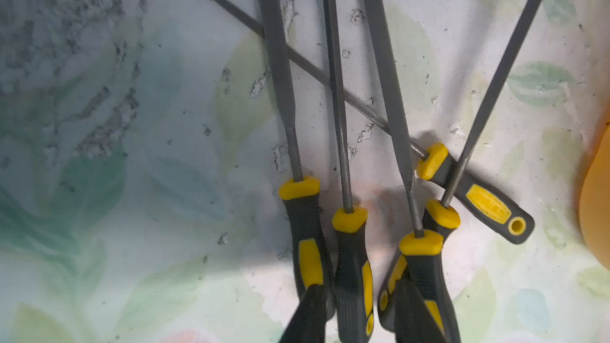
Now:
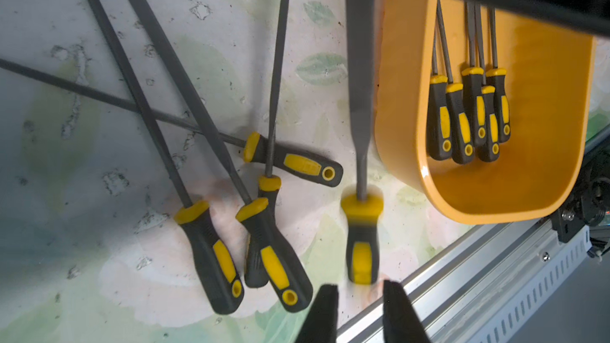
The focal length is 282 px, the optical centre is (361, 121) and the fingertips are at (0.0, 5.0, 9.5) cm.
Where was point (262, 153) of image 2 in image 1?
[446, 175]
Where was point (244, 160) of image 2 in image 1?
[419, 175]
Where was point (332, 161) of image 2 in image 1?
[522, 210]
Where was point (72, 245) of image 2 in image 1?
[229, 211]
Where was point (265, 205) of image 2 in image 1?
[440, 246]
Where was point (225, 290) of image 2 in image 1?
[360, 323]
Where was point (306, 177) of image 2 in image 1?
[487, 221]
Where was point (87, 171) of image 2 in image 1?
[262, 138]
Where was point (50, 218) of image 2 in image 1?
[219, 177]
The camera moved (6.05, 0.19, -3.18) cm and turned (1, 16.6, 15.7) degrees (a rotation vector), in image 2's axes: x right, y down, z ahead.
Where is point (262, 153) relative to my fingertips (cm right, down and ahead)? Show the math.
Match in image 1: (446, 175)
Lens distortion: small
Corrected for the turn = (446, 175) rotated by (-1, -16.6, -15.7) degrees = (374, 164)
Parallax in x = 374 - 262 = 112 px
Pixels from centre = 374 - 361 = 13 px
Depth = (focal length * move right - pixels from centre * move ahead) / parallax = (282 * 6.05 - 13 * (-3.18)) / 112 = (1706.1 - (-41.34)) / 112 = 1747.44 / 112 = 15.6 cm
Right of the camera: about -5.5 cm
Down from the camera: about 1.6 cm
From the fingertips = (right, down, depth) - fingertips = (-5.5, 1.6, 15.6) - (0.0, 5.0, 9.5) = (-5.5, -3.4, 6.1) cm
Between the fingers? no
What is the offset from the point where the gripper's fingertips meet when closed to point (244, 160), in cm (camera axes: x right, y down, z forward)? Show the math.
Match in image 1: (419, 175)
Lens distortion: small
Corrected for the turn = (419, 175) rotated by (-1, -16.6, -15.7) degrees = (350, 172)
Parallax in x = 350 - 244 = 106 px
Pixels from centre = 350 - 361 = -11 px
Depth = (focal length * move right - pixels from centre * move ahead) / parallax = (282 * 6.05 - (-11) * (-3.18)) / 106 = (1706.1 - 34.98) / 106 = 1671.12 / 106 = 15.8 cm
Right of the camera: about -6.6 cm
Down from the camera: about 2.0 cm
From the fingertips = (right, down, depth) - fingertips = (-6.6, 2.0, 15.8) - (0.0, 5.0, 9.5) = (-6.6, -3.0, 6.3) cm
Between the fingers? no
